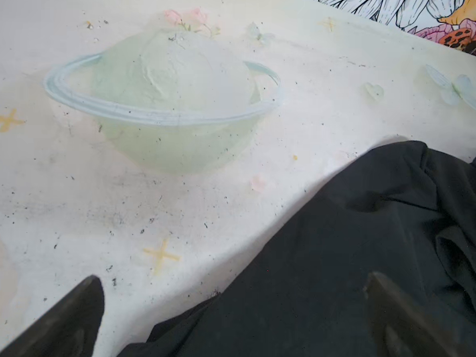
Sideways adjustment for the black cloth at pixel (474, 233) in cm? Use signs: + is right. +27.1
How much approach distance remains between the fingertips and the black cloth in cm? 16.2
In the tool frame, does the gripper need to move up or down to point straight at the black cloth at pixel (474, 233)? down
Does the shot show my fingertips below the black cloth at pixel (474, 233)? yes
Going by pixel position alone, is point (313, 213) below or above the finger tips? above
